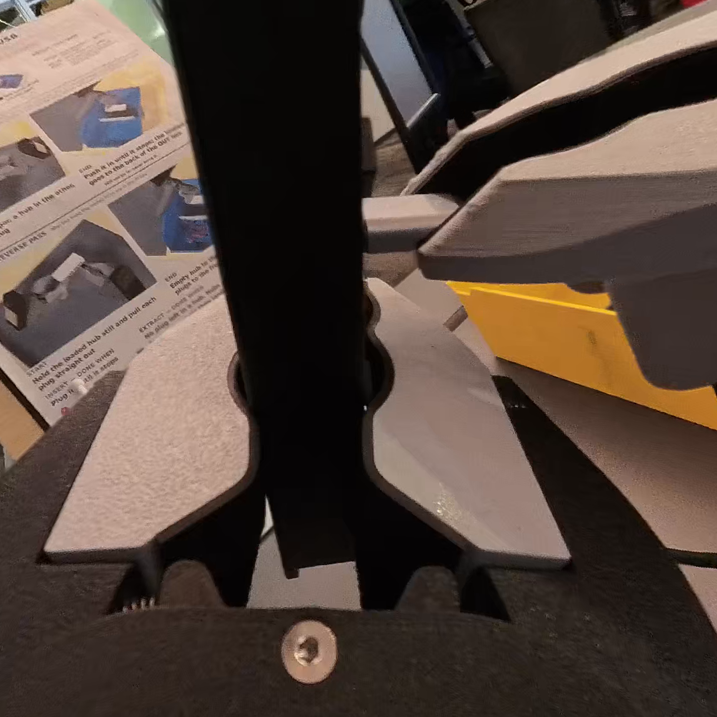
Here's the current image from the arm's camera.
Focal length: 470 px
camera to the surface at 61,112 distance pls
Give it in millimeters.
392 mm.
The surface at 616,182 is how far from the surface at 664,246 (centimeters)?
1.2 cm.
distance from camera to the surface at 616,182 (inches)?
2.9 in.
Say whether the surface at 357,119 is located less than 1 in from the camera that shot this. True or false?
False.
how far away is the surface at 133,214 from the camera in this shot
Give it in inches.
15.4 in.
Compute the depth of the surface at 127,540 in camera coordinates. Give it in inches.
2.5 in.
